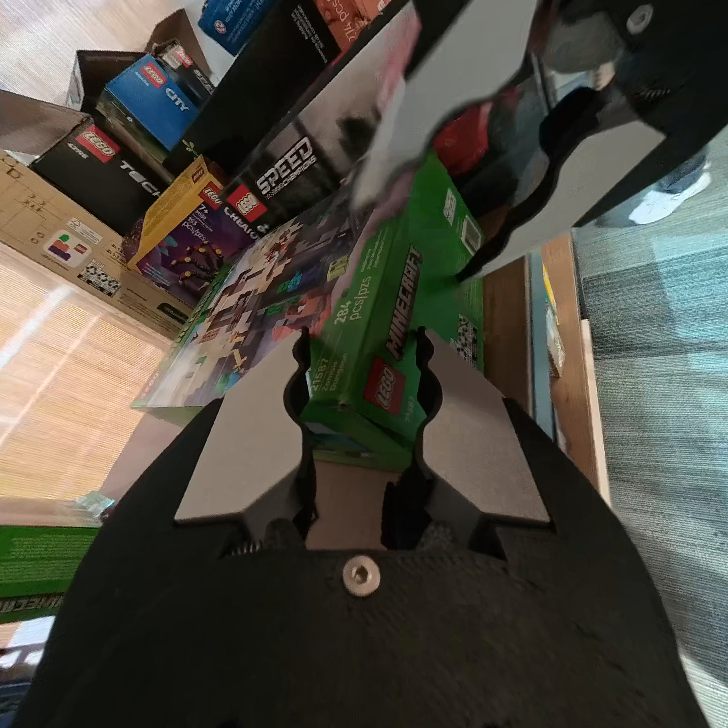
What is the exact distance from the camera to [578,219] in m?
0.137

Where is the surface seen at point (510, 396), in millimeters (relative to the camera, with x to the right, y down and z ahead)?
(82, 18, 171)

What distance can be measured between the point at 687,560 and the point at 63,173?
153.8 centimetres

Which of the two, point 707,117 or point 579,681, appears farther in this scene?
point 707,117

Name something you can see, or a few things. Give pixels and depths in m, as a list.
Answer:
- green toy-brick box [378,299]: 0.136 m
- brown cardboard carton [59,236]: 0.315 m

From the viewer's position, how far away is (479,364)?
185 millimetres

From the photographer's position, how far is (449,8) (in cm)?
9.5

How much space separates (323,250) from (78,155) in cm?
35.6

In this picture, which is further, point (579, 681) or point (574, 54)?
point (574, 54)

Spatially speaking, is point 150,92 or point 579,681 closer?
point 579,681

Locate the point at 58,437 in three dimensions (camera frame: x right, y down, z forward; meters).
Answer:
(-0.468, 0.112, 0.468)

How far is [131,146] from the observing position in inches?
14.59

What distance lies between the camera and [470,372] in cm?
10.3

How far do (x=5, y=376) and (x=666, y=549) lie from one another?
1.556 metres

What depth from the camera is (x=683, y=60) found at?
9.3cm

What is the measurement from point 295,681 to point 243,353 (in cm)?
17.1

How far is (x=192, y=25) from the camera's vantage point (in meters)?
0.533

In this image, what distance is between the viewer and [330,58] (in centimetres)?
24.1
